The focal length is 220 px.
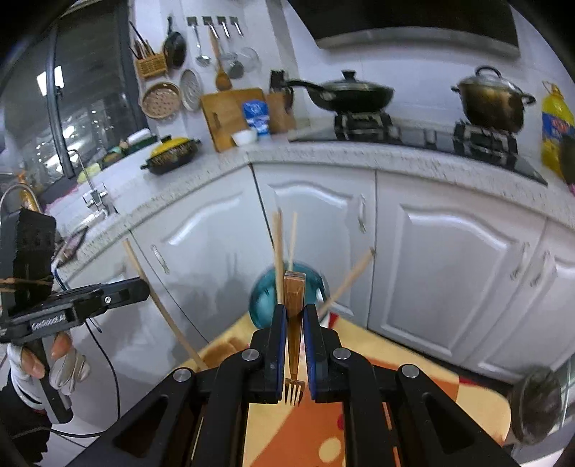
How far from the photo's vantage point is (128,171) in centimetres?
81.8

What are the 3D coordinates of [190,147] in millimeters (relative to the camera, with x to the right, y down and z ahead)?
(-436, -470, 822)

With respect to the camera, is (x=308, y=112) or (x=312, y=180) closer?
(x=312, y=180)

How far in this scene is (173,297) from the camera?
658 millimetres

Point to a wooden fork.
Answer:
[295, 341]

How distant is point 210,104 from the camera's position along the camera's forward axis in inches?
29.11

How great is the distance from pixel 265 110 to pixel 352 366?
1.058 meters

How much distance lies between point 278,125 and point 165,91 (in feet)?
2.090

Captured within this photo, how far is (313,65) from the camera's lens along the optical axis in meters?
0.829

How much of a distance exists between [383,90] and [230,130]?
25.90 inches

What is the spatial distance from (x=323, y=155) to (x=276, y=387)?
0.541 meters

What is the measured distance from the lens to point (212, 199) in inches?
26.42

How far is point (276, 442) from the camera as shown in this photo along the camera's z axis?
0.247 meters

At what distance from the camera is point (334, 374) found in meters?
0.073

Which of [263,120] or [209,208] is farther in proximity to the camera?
[263,120]

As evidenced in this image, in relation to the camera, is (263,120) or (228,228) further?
(263,120)

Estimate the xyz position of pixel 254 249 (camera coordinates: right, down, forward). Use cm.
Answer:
(-14.1, -2.3, 88.7)

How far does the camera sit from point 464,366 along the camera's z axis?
1.895ft
